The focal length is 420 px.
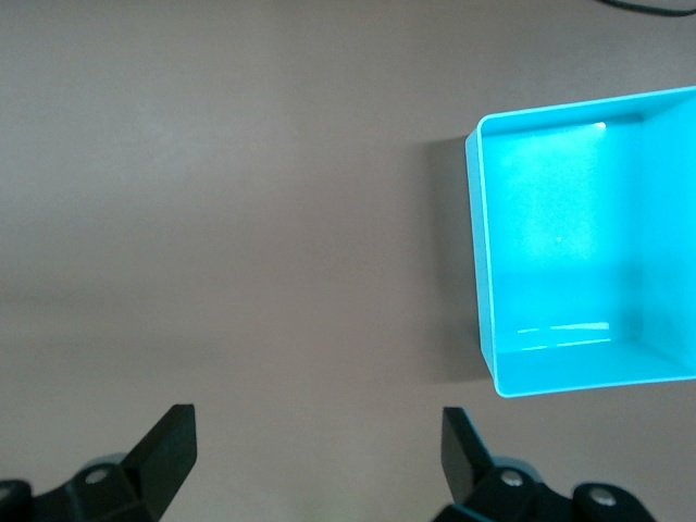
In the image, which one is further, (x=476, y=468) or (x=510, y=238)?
(x=510, y=238)

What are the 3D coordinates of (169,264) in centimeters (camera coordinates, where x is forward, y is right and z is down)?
(57.5, -24.9, 0.3)

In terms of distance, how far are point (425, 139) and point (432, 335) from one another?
0.261 meters

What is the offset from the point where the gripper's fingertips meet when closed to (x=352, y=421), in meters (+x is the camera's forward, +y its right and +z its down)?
(0.441, 0.014, 0.169)

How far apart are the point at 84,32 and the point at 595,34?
63.5cm

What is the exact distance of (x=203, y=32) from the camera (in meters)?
0.522

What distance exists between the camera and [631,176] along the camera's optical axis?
0.532 m

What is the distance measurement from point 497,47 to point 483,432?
51.5 cm

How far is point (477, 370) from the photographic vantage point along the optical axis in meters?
0.585

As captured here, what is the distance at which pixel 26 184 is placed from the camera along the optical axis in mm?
564

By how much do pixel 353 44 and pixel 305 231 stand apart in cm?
24.2

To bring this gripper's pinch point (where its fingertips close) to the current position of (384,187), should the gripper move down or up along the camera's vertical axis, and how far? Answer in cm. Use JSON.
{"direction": "up", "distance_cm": 15.7}

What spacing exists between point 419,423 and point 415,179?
0.343 m

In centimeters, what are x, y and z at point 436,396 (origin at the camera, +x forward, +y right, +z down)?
(59.4, 12.2, 18.9)

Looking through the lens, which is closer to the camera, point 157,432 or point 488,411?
point 157,432

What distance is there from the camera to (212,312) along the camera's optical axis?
585 mm

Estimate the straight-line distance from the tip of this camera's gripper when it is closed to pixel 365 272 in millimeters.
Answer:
408

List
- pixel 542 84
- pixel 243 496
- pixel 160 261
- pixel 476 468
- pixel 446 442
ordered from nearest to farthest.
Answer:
pixel 476 468, pixel 446 442, pixel 542 84, pixel 160 261, pixel 243 496

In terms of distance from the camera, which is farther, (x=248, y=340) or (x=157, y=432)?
(x=248, y=340)

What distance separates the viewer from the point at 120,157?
55.2cm

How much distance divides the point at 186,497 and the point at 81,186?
48.0 centimetres

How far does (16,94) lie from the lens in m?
0.544

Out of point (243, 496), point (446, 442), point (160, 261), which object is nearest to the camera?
point (446, 442)

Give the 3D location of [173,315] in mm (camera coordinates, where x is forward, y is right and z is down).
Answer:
(588, -248, 75)

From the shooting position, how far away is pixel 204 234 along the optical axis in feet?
1.858

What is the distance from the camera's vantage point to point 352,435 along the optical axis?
60.9cm

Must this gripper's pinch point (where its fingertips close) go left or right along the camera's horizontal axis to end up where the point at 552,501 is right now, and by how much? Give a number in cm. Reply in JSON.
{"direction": "right", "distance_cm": 6.0}
